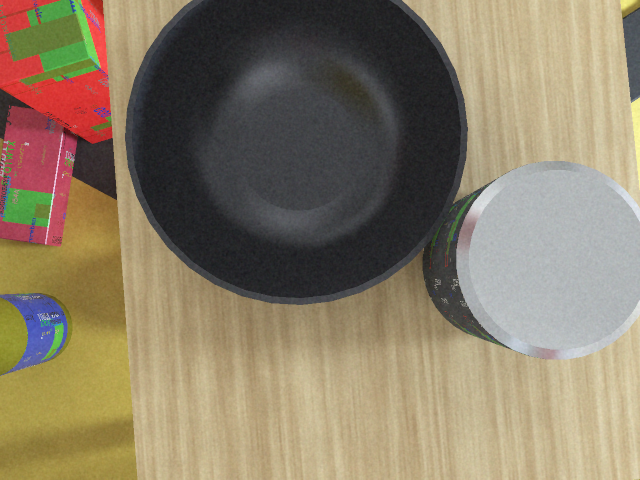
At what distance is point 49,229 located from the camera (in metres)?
0.713

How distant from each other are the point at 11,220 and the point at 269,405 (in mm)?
390

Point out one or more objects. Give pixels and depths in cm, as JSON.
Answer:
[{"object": "can", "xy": [540, 261], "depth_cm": 30.8}, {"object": "box", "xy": [35, 177], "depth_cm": 71.2}]

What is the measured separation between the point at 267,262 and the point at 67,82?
25.1cm

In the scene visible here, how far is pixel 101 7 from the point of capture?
0.638 m

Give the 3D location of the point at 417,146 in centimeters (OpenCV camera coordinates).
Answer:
(4.6, -4.5, 40.1)

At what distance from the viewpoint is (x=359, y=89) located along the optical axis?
41.5 centimetres

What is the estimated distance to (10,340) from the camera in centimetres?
60.7

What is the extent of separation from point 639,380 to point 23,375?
0.538m

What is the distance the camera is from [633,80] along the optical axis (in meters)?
0.752

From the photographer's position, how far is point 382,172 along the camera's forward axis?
0.413m

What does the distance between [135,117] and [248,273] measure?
86 millimetres

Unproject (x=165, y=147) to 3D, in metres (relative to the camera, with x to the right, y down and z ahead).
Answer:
(-0.072, -0.043, 0.394)

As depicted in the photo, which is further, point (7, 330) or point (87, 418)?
point (87, 418)

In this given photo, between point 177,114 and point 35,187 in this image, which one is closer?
point 177,114

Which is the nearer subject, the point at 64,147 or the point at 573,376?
the point at 573,376

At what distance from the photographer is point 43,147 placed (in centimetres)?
71.3

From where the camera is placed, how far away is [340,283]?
378 millimetres
